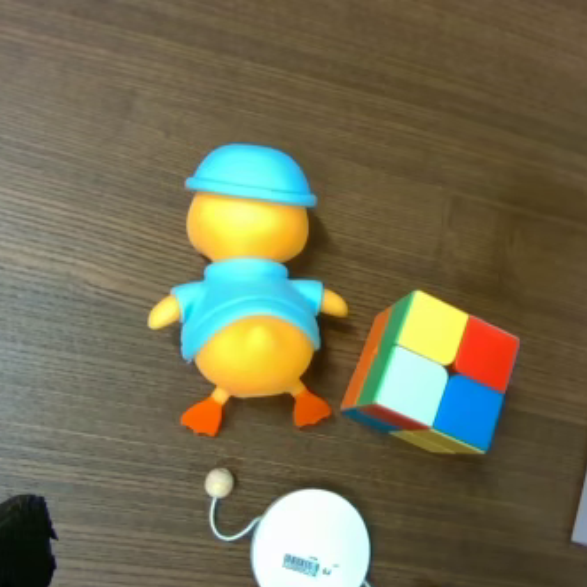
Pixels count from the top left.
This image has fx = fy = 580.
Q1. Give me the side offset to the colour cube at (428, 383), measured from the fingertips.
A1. 3.9 centimeters right

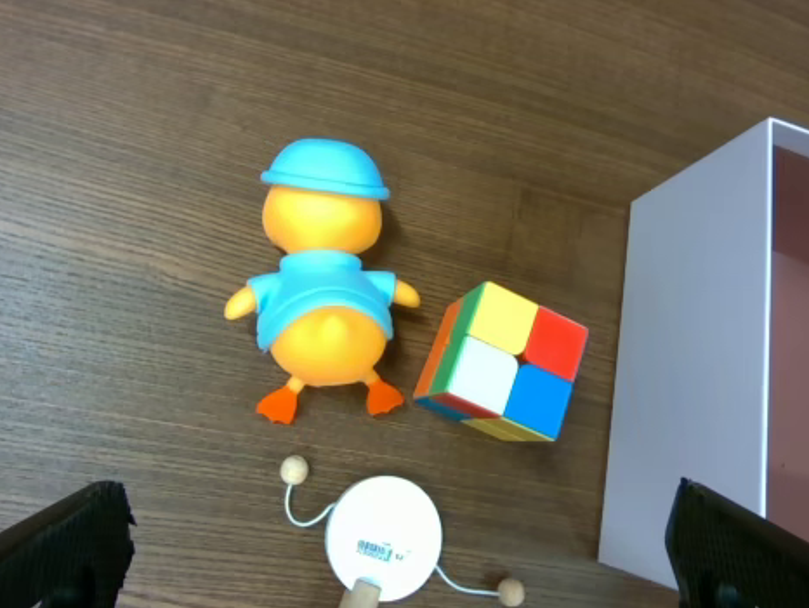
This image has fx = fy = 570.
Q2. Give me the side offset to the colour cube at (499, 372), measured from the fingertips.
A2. 3.9 centimeters right

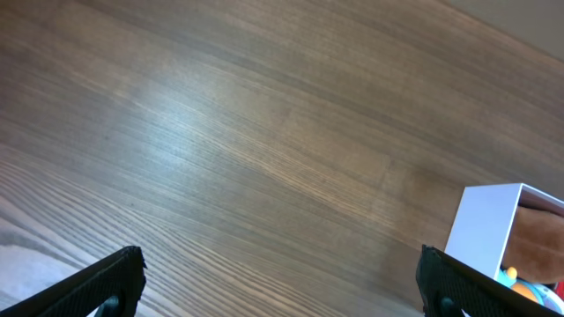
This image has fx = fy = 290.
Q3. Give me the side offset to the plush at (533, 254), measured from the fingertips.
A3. 29.9 centimeters right

